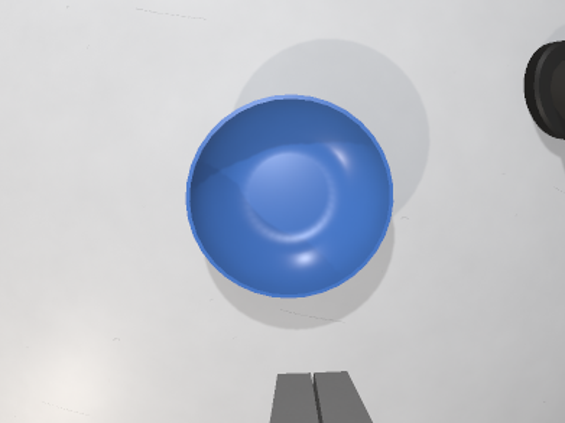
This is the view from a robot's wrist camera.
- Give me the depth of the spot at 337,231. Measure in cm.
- about 36.0 cm
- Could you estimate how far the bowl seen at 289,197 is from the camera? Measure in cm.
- about 35.6 cm
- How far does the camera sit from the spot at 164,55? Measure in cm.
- about 33.0 cm
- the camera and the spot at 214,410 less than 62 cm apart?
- yes
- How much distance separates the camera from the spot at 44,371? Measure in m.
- about 0.388 m
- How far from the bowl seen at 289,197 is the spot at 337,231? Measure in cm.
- about 4.7 cm
